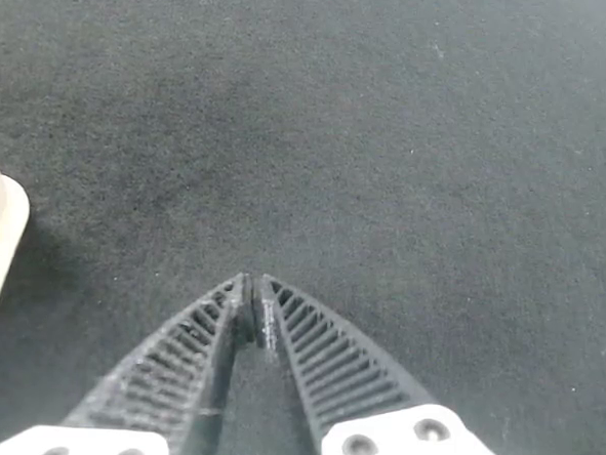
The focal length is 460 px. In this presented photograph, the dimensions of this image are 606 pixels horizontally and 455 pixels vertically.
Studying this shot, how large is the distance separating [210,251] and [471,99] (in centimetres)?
18.1

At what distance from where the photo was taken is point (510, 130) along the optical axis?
273 millimetres

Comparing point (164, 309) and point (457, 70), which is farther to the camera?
point (457, 70)

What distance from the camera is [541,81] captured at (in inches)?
11.83

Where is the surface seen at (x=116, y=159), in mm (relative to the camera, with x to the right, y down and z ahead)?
(-84, -31, 206)

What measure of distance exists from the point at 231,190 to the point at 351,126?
77 millimetres

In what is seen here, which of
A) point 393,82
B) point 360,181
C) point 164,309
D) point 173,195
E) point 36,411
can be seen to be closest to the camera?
point 36,411

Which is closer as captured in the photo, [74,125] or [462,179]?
[74,125]

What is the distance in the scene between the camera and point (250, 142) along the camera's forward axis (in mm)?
227

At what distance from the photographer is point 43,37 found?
0.227 m

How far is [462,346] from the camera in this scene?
0.204 metres

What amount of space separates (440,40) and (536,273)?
6.20 inches

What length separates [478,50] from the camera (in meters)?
0.300

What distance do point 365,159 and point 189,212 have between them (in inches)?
3.70

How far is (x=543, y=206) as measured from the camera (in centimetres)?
25.2

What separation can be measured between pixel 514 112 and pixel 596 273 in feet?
0.337

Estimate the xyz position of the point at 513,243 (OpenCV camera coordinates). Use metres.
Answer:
(0.104, 0.008, 0.235)

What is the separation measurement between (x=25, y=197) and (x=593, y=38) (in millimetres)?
375

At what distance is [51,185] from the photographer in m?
0.193

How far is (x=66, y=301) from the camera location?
17.4 cm

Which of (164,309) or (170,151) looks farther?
(170,151)

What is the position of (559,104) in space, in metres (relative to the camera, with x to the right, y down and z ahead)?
(0.159, -0.077, 0.294)

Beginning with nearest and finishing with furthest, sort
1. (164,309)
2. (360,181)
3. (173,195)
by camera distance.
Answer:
(164,309), (173,195), (360,181)
